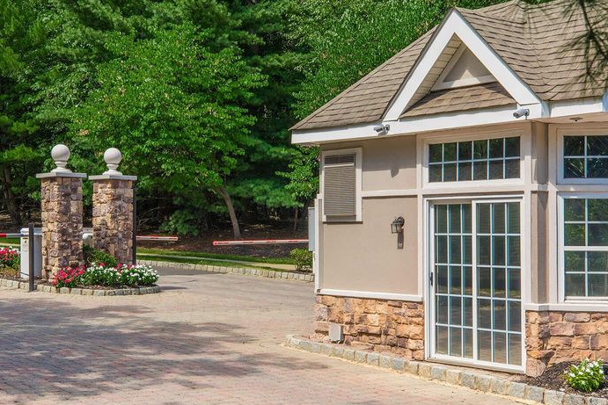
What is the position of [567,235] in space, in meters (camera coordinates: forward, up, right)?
(10.26, -0.39, 3.14)

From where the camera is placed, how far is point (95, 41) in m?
34.6

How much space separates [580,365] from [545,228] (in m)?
1.61

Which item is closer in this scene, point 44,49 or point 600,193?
point 600,193

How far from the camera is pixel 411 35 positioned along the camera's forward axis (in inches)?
981

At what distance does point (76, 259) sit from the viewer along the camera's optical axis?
1953cm

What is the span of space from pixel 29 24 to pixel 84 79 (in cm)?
479

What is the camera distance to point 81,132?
1250 inches

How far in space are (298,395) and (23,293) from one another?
10.8 m

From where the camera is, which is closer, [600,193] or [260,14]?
[600,193]

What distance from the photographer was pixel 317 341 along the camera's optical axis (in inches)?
506

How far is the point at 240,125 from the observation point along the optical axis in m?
31.6

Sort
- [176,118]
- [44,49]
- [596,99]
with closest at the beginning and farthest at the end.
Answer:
[596,99]
[176,118]
[44,49]

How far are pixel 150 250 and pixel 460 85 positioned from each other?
22166mm

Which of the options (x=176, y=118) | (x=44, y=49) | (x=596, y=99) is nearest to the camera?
(x=596, y=99)

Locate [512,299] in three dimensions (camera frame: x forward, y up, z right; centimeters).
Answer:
(1046, -117, 253)

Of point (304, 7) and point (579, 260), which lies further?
point (304, 7)

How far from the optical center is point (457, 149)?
11.2 meters

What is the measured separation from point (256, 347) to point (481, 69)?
17.1 ft

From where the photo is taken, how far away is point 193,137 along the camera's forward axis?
2945cm

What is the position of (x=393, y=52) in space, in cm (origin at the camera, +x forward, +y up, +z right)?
(2489, 438, 261)

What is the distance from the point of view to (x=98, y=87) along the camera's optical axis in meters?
34.9

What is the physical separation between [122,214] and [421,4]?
1054 cm
